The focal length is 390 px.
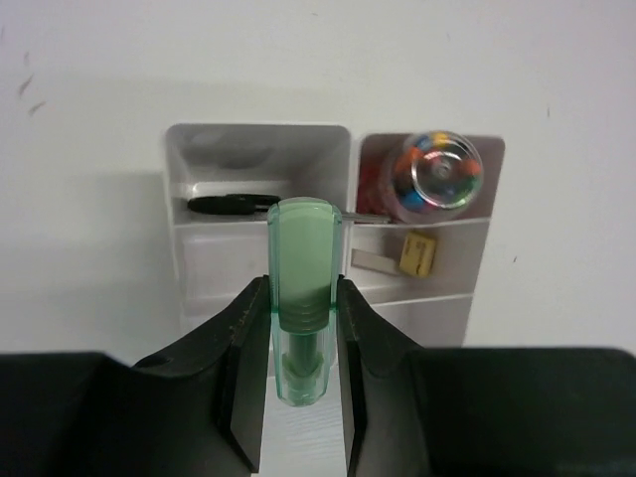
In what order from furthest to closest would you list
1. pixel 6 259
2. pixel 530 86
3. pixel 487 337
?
pixel 530 86
pixel 487 337
pixel 6 259

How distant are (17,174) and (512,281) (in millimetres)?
430

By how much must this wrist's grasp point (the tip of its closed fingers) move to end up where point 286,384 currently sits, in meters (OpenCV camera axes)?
(-0.008, 0.041, 0.011)

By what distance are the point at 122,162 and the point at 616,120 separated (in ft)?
1.652

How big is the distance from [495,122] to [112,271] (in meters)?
0.372

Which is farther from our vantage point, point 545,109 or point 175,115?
point 545,109

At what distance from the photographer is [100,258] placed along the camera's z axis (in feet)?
0.952

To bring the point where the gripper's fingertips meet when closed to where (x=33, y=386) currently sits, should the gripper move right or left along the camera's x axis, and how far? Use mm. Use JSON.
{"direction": "left", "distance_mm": 18}

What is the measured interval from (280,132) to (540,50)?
0.353 m

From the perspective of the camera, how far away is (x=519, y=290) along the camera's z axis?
0.382 meters

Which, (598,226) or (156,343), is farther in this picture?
(598,226)

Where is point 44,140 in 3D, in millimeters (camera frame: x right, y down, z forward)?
(-206, -73, 285)

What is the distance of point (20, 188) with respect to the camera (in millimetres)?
280

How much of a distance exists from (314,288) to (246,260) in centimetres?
18.2

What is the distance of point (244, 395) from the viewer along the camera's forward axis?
0.088 meters

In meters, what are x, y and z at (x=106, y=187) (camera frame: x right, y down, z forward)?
(-0.164, -0.039, 0.294)

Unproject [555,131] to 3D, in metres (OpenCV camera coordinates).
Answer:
(0.245, -0.113, 0.405)

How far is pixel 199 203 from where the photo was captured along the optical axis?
26.7 cm

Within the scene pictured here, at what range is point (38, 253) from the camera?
28.0 centimetres

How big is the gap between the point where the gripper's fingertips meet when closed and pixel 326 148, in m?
0.108

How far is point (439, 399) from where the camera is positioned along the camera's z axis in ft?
0.106

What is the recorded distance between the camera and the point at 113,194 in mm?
295

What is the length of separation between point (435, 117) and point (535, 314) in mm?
218

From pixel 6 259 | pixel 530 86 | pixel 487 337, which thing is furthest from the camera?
pixel 530 86

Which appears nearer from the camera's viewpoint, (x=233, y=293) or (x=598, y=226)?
(x=233, y=293)

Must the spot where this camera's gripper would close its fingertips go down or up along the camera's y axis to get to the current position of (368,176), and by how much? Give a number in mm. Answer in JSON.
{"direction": "up", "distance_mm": 56}

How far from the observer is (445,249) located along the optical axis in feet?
0.966
